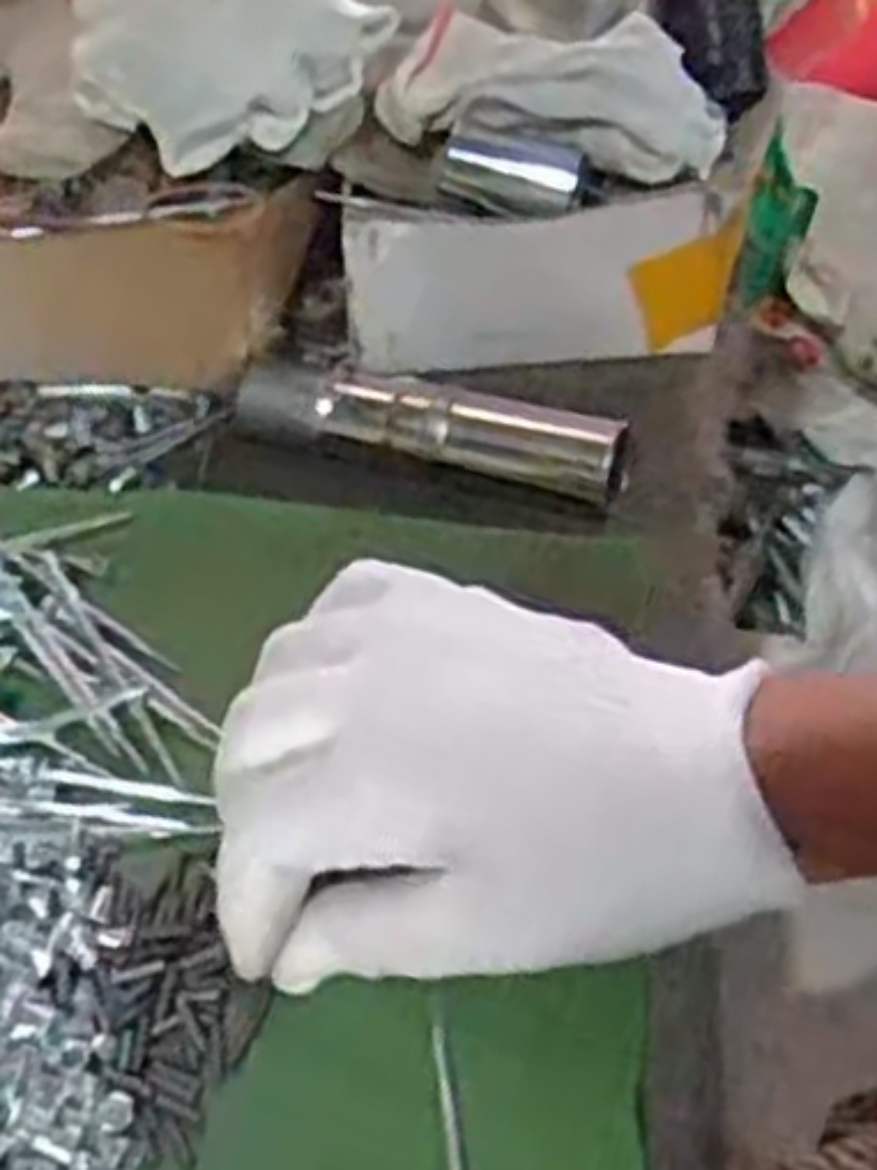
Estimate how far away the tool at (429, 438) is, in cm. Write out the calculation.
Edges: (238, 387), (624, 466)
Real size across the line of sight ≈ 12.0 cm
Apparent size = √((624 - 238)² + (466 - 387)²) = 394 px
Focal length ≈ 1560 px
Depth = focal length × real size / apparent size = 1560 × 12.0 / 394 = 47.5 cm
